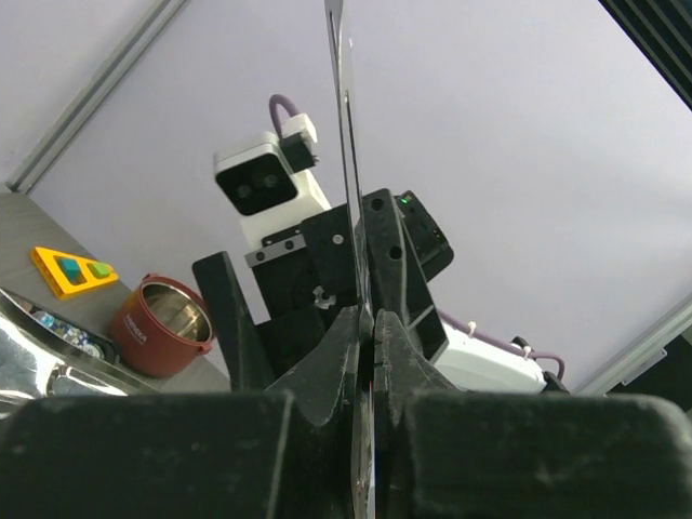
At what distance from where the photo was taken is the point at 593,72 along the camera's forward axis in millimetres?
758

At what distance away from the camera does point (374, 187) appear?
2.727 ft

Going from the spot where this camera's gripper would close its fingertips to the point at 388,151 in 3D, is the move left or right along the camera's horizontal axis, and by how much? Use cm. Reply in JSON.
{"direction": "right", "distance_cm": 7.0}

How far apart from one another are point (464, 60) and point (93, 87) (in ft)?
2.067

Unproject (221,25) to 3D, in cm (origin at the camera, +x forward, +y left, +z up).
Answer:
(80.1, 21.0, 39.6)

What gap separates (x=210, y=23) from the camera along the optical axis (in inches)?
31.55

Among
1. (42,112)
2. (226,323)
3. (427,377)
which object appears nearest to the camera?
(427,377)

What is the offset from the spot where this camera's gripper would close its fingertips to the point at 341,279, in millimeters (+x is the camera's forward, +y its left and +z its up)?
(138, 9, 7)

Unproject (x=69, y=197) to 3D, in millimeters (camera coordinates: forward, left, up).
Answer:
(877, 503, 113)

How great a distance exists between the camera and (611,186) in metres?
0.796

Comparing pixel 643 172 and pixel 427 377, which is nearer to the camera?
pixel 427 377

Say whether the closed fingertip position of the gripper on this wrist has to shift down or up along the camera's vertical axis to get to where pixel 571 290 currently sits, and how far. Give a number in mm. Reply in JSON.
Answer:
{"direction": "down", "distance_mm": 38}

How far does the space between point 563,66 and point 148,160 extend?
0.737 m

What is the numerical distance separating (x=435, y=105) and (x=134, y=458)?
0.828 m

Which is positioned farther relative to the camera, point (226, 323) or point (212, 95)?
point (212, 95)

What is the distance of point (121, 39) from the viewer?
78.9 centimetres

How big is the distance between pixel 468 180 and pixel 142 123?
58.4 cm

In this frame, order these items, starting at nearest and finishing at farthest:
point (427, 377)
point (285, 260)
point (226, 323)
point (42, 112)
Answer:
point (427, 377)
point (226, 323)
point (285, 260)
point (42, 112)

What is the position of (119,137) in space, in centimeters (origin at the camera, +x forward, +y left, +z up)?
(84.9, 40.0, 21.6)

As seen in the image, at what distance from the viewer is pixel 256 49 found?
803 millimetres

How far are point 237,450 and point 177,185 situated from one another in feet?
2.918

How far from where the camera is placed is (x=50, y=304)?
2.308 feet

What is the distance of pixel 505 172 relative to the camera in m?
0.807

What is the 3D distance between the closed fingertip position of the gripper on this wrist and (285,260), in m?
0.162

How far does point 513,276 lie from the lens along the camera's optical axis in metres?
0.845

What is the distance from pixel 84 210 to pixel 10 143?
15.4cm
